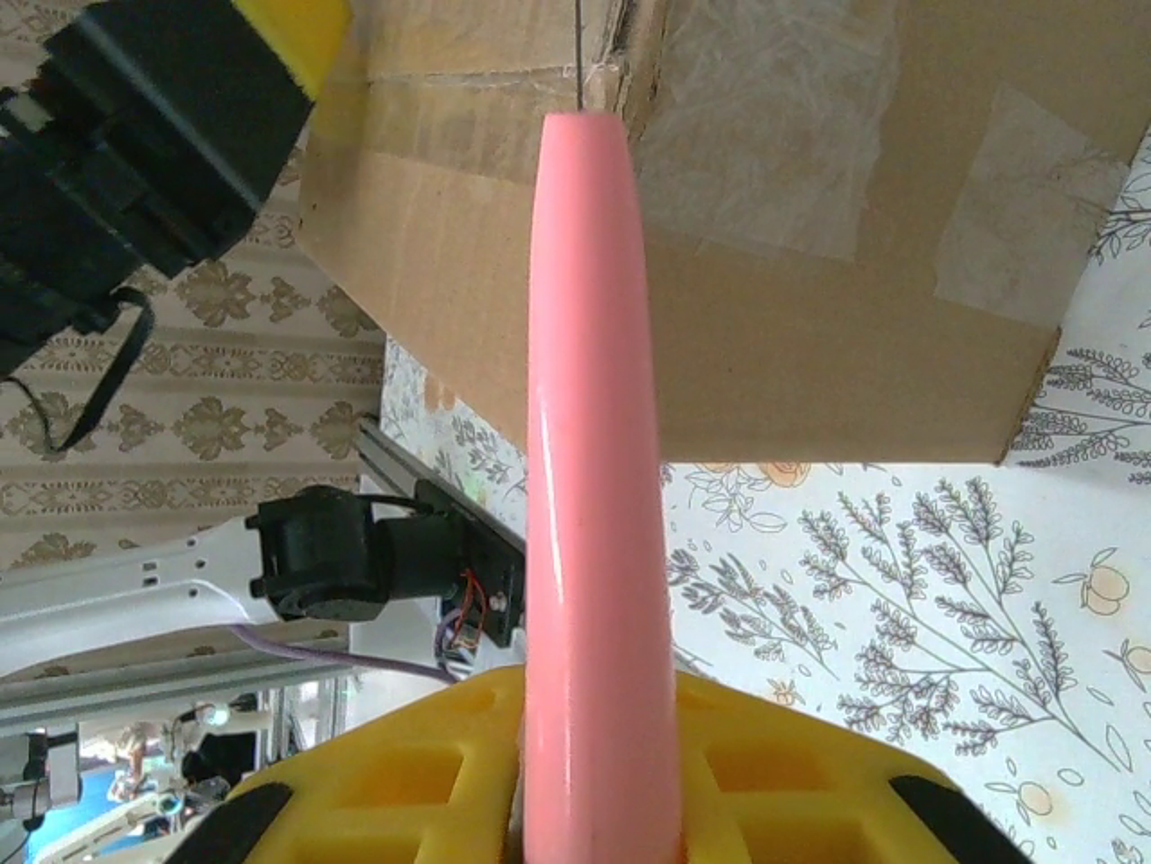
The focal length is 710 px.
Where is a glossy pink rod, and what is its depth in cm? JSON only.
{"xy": [601, 738], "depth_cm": 5.0}
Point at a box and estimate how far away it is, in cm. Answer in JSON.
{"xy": [882, 180], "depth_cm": 14.3}
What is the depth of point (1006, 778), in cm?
21.4
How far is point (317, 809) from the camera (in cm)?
6.0
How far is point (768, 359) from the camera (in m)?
0.145
